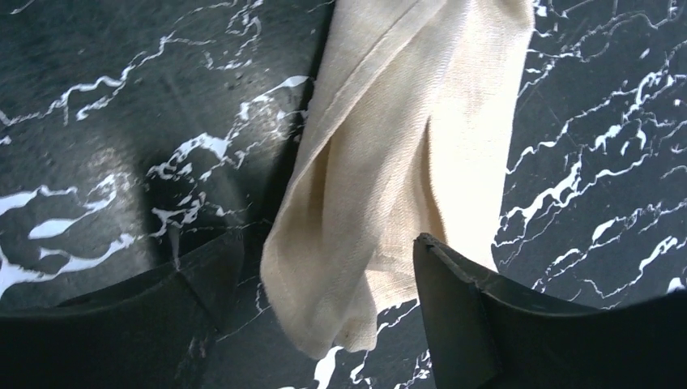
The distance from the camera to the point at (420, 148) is 18 centimetres.
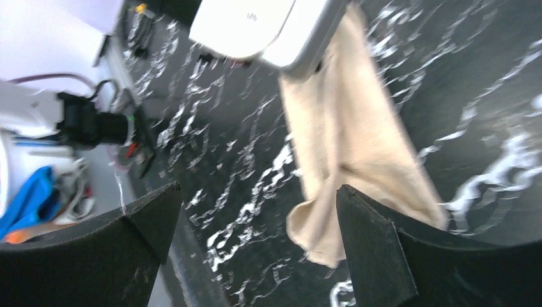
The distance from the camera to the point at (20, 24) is 56 centimetres.
